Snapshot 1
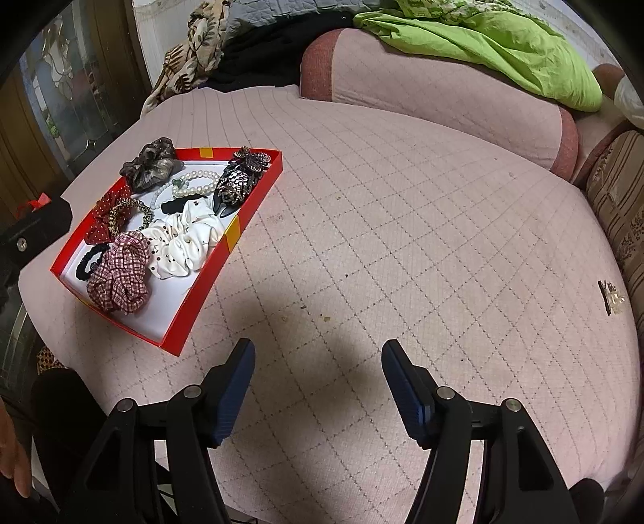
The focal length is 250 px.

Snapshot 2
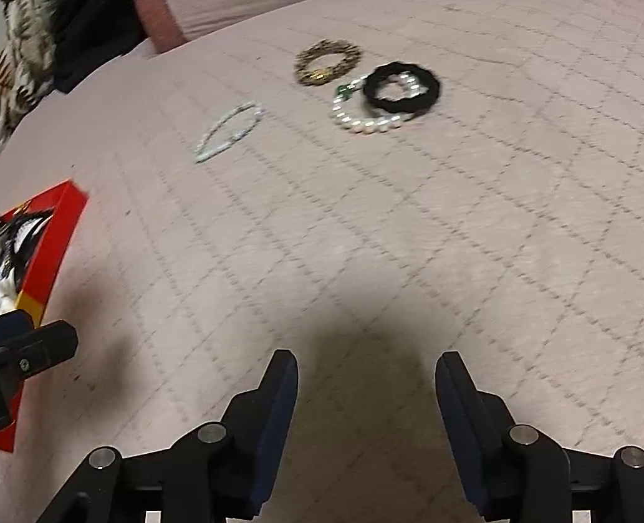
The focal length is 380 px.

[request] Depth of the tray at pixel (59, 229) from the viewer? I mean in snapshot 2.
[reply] 30.3 cm
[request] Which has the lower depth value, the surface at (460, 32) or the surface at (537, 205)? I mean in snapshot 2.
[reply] the surface at (537, 205)
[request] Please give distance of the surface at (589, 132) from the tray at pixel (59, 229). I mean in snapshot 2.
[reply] 43.3 cm
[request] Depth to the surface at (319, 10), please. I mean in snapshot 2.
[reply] 39.4 cm
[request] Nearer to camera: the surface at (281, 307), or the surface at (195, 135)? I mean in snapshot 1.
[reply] the surface at (281, 307)
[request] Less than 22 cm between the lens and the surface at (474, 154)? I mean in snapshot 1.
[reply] no
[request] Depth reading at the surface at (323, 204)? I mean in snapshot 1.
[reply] 27.0 cm
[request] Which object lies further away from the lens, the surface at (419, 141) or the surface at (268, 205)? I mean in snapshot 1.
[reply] the surface at (419, 141)
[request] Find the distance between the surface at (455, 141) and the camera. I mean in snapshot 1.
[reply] 37.8 cm
